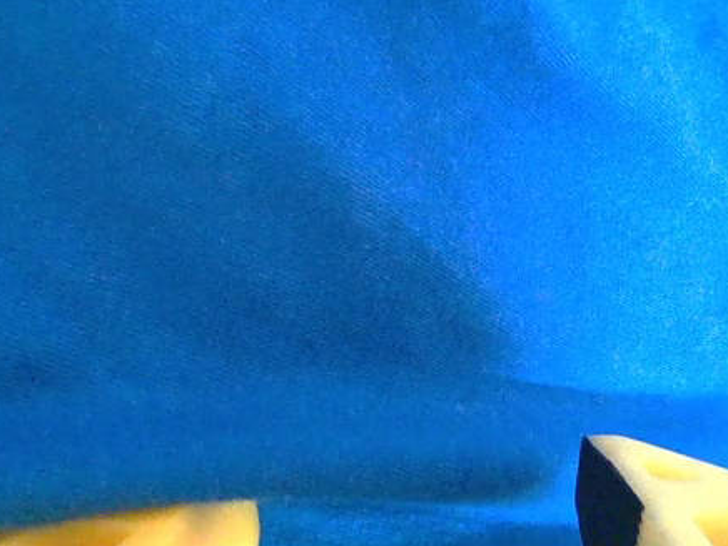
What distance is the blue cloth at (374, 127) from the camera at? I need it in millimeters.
89 mm
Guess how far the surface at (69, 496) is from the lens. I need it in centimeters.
7.6 cm
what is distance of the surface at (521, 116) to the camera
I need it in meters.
0.096 m
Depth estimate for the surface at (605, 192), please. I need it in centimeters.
10.7 cm
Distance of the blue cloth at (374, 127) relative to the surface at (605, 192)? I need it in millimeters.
43 mm
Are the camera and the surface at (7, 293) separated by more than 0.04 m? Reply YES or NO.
YES
